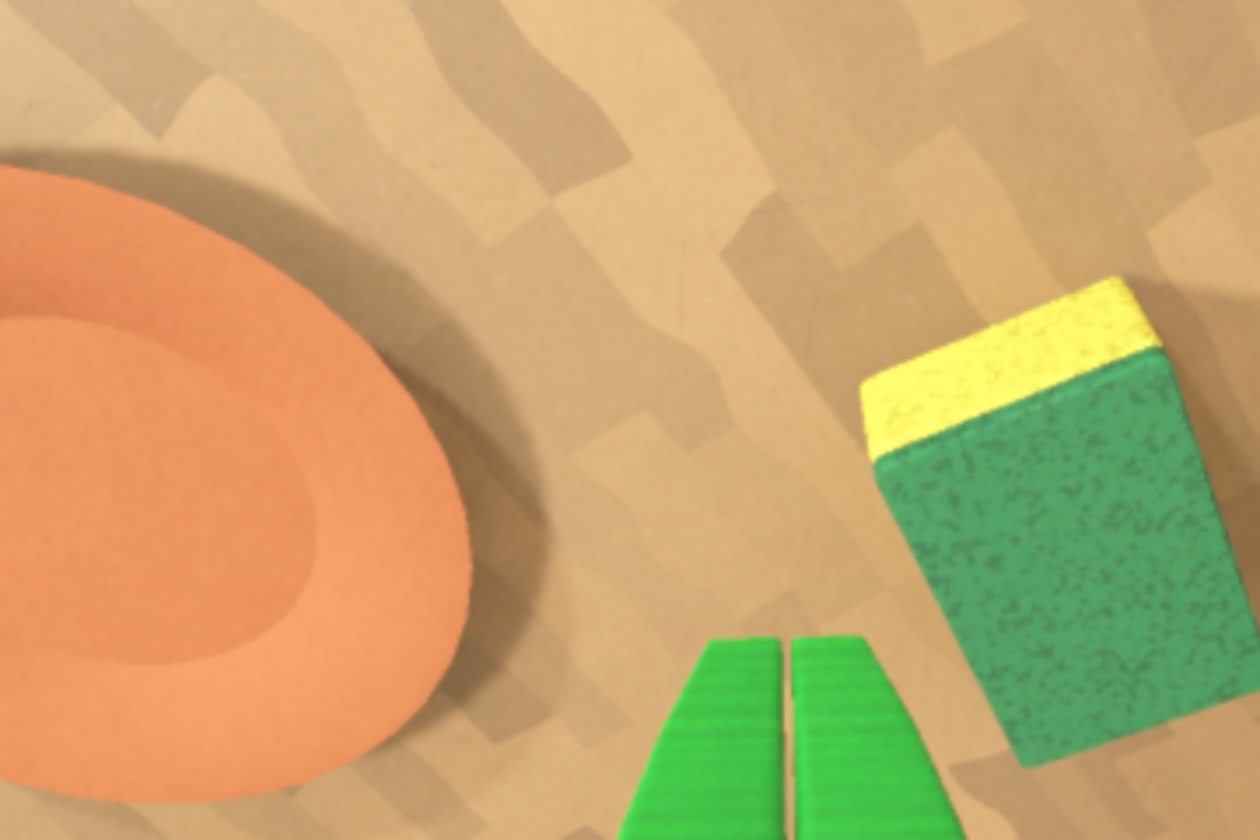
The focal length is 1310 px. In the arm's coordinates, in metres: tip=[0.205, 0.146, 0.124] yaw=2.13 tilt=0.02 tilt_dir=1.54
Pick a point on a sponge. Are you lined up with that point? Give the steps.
Sponge: at (1069, 523)
Where the gripper would land: (762, 128)
Gap right in the image ≈ 0.060 m
Gap up in the image ≈ -0.068 m
Image right, in the arm's axes = (cos(yaw), sin(yaw)) = (cos(2.13), sin(2.13)) = (-0.531, 0.848)
Image up, in the arm's axes = (-sin(yaw), cos(yaw)) = (-0.848, -0.531)
Move = gap right × image right + gap up × image up = 0.060 × (-0.531, 0.848) + (-0.068) × (-0.848, -0.531) = (0.026, 0.087) m
New position = tip + move = (0.205, 0.146) + (0.026, 0.087) = (0.231, 0.233) m
Length of the move = √(0.026² + 0.087²) = 0.091 m
Lined up (within 0.02 m)? 0.091 ≥ 0.02, so no
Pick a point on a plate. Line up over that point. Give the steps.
Plate: at (162, 505)
Where the gripper would land: (762, 128)
Gap right in the image ≈ -0.133 m
Gap up in the image ≈ -0.080 m
Image right, in the arm's axes = (cos(yaw), sin(yaw)) = (cos(2.13), sin(2.13)) = (-0.531, 0.848)
Image up, in the arm's axes = (-sin(yaw), cos(yaw)) = (-0.848, -0.531)
Move = gap right × image right + gap up × image up = -0.133 × (-0.531, 0.848) + (-0.080) × (-0.848, -0.531) = (0.138, -0.070) m
New position = tip + move = (0.205, 0.146) + (0.138, -0.070) = (0.343, 0.076) m
Length of the move = √(0.138² + (-0.070)²) = 0.155 m
Lined up before the move (within 0.02 m)? 0.155 ≥ 0.02, so no
